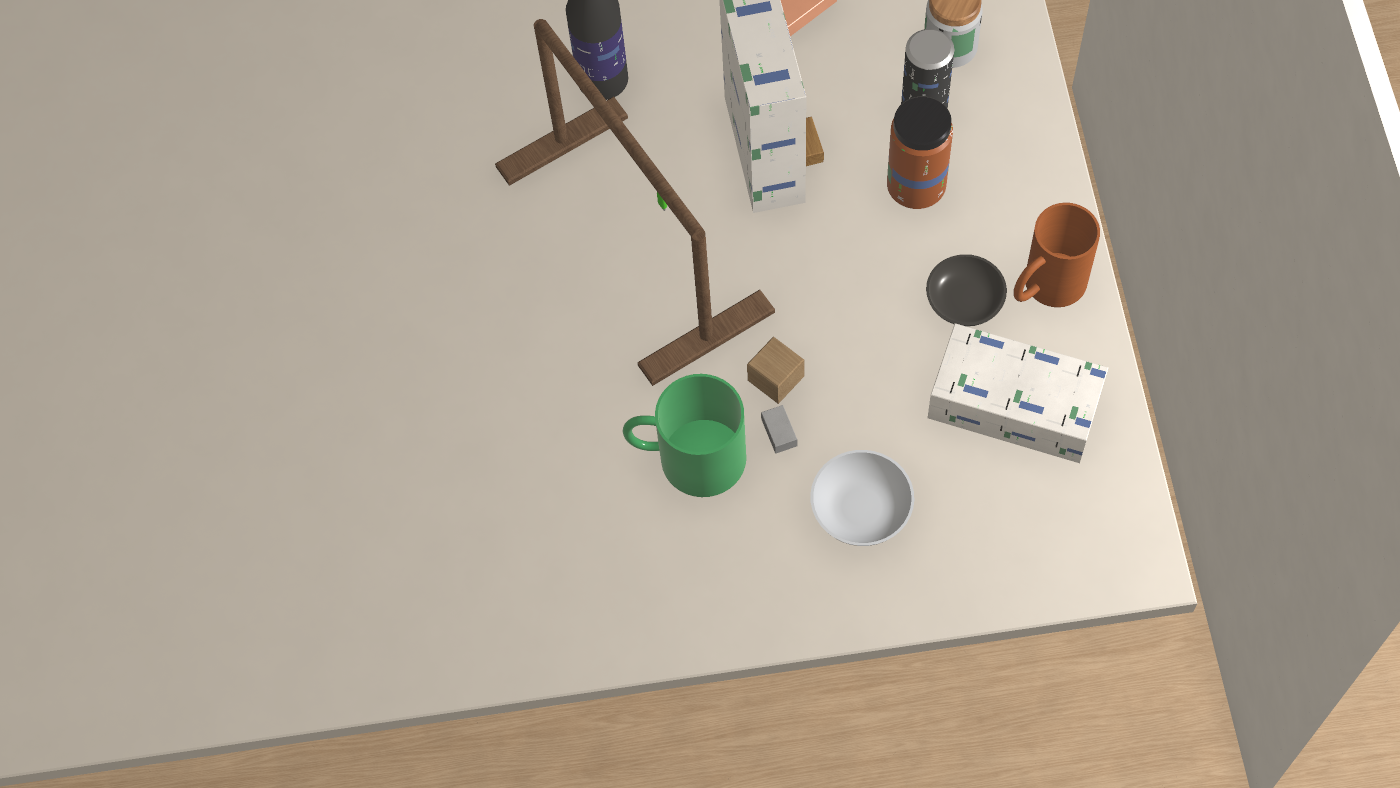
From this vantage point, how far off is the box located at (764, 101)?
7.3 feet.
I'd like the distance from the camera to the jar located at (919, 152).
7.6 feet.
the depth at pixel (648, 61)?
8.3 feet.
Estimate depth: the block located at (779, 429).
7.5 feet.
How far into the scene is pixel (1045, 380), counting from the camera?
7.4 feet.
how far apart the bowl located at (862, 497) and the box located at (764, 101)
1.4 feet.
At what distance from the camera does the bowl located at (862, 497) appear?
7.5 feet.
